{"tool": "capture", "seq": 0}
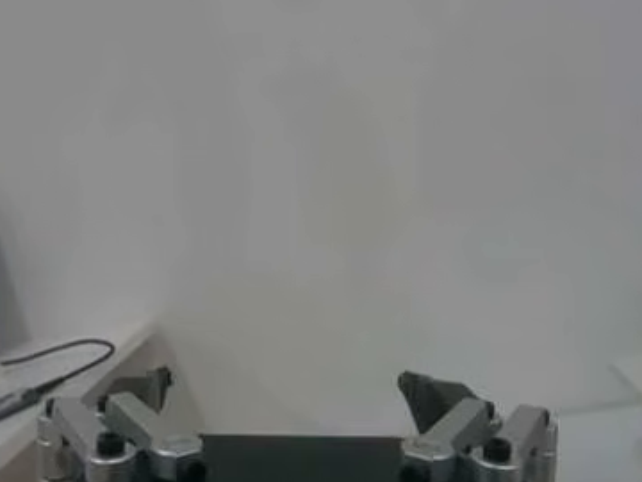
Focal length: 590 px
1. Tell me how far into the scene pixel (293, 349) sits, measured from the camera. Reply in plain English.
The picture puts pixel (293, 349) at a depth of 73.2 cm.
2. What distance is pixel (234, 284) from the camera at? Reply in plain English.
From the viewpoint of this photo, pixel (234, 284) is 73.3 cm away.
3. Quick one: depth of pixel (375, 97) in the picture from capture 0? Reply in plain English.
From where the picture was taken, pixel (375, 97) in the picture from capture 0 is about 68.8 cm away.
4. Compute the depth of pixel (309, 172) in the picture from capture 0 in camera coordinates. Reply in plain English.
Pixel (309, 172) in the picture from capture 0 has a depth from the camera of 70.7 cm.
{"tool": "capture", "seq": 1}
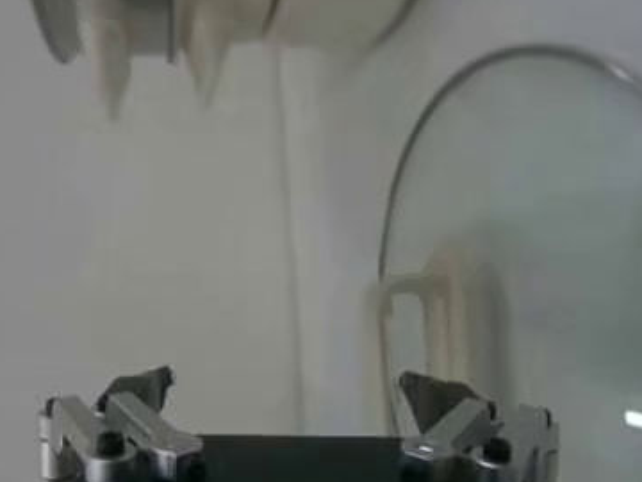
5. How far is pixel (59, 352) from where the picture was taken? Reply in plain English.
From where the picture was taken, pixel (59, 352) is about 63.8 cm away.
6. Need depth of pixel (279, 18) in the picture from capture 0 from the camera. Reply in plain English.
From the lens, pixel (279, 18) in the picture from capture 0 is about 69.3 cm away.
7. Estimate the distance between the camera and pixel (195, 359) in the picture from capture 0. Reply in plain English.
The estimated depth of pixel (195, 359) in the picture from capture 0 from the camera is 75.1 cm.
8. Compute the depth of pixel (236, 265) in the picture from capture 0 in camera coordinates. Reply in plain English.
Judging by eye, pixel (236, 265) in the picture from capture 0 is 73.0 cm from the camera.
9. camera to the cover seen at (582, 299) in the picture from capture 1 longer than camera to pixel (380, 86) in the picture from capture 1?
nope
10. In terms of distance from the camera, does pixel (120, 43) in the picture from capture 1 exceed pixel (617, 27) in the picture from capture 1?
yep
